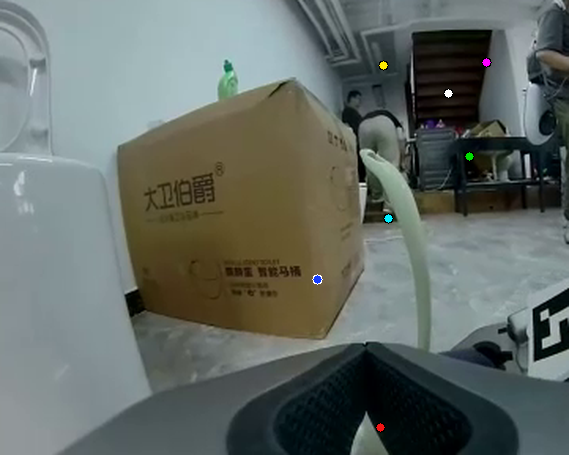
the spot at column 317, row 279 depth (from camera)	57 cm
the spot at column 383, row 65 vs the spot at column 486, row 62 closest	The spot at column 486, row 62
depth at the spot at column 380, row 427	8 cm
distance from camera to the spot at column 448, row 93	310 cm
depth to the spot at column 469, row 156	215 cm
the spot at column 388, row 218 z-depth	235 cm
